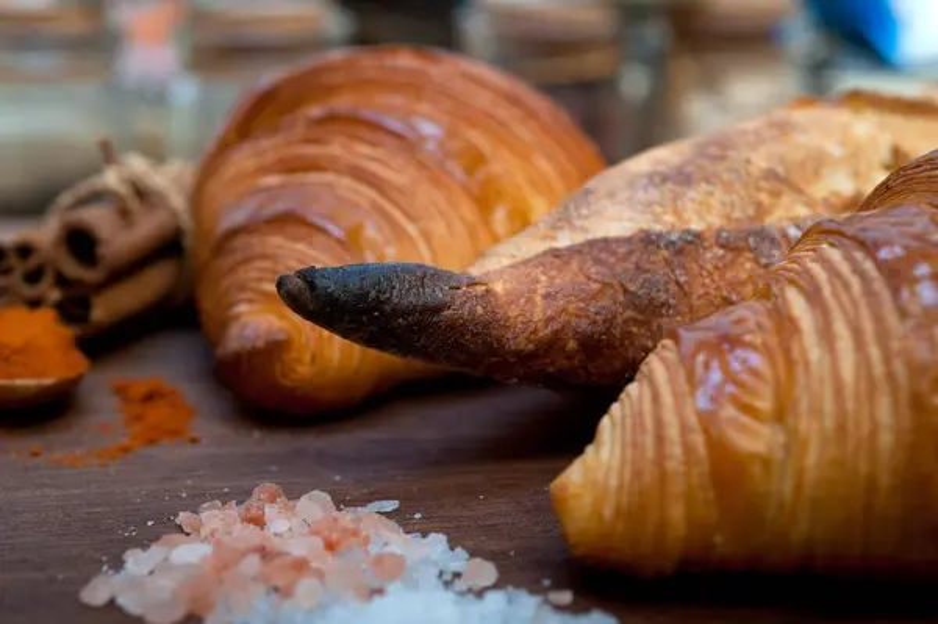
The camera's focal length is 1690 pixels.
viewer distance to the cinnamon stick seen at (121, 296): 52.0 cm.
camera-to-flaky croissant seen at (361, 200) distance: 47.9 cm.
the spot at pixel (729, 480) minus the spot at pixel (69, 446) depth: -9.1 cm.
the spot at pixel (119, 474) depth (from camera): 42.3 cm.
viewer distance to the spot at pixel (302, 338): 44.8 cm.
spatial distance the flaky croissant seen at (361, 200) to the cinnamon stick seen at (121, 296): 9.1 cm.
